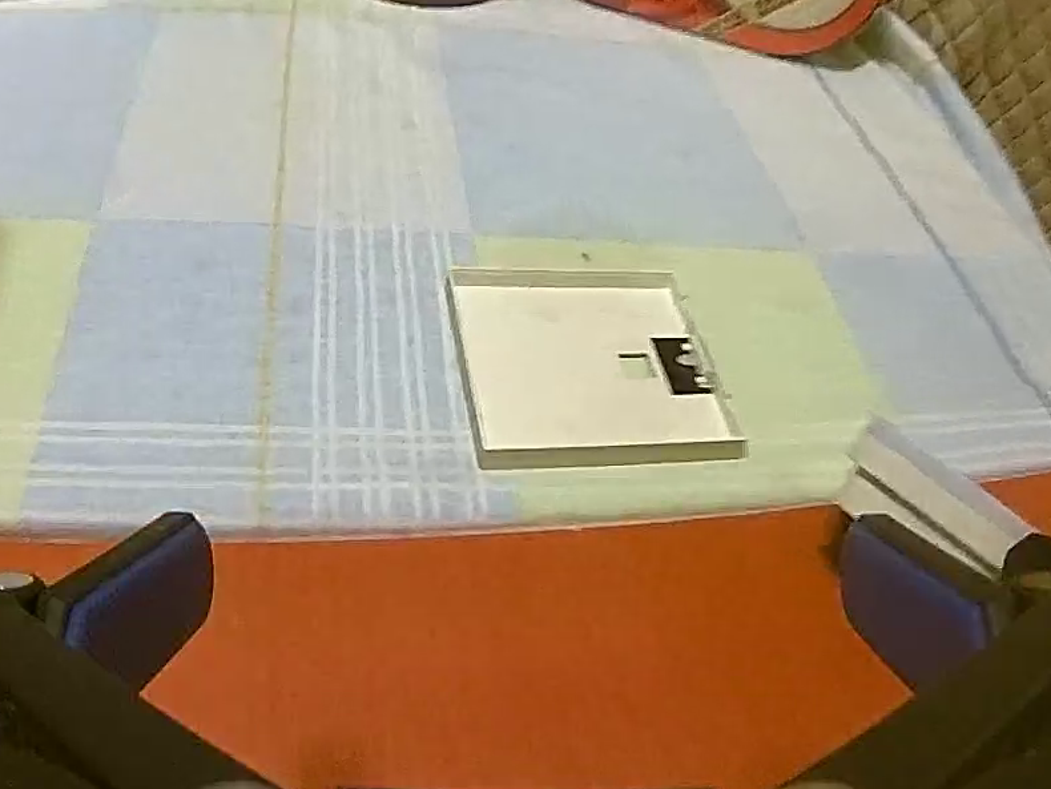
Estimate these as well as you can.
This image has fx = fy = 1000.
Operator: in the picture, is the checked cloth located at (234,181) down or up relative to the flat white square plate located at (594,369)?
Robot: up
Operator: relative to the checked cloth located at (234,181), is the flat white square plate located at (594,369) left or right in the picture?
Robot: right
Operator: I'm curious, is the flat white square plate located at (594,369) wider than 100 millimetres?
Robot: no
